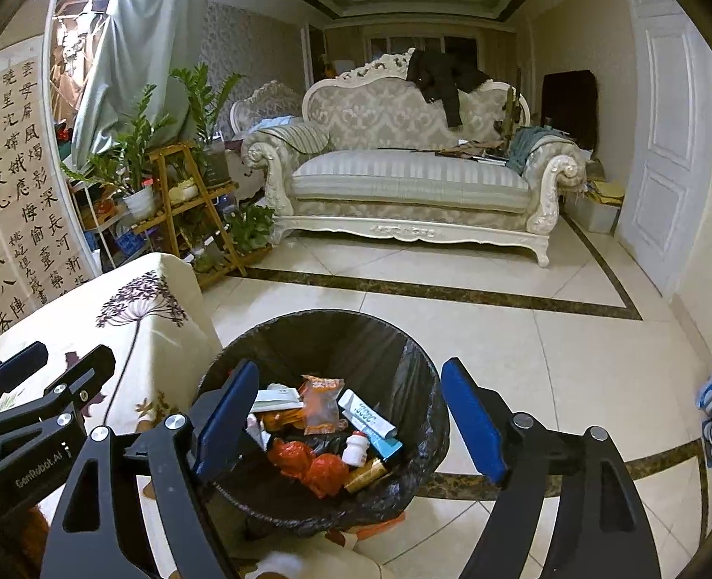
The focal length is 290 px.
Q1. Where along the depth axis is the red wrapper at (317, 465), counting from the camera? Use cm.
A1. approx. 24.4 centimetres

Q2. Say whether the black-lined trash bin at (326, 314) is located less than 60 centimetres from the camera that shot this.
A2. yep

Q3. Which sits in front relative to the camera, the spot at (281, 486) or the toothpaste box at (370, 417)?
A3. the spot at (281, 486)

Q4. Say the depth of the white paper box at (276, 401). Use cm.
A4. approx. 31.4 centimetres

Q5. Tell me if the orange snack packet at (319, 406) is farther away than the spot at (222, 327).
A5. nope

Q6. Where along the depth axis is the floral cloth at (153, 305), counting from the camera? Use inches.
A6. approx. 11.6 inches

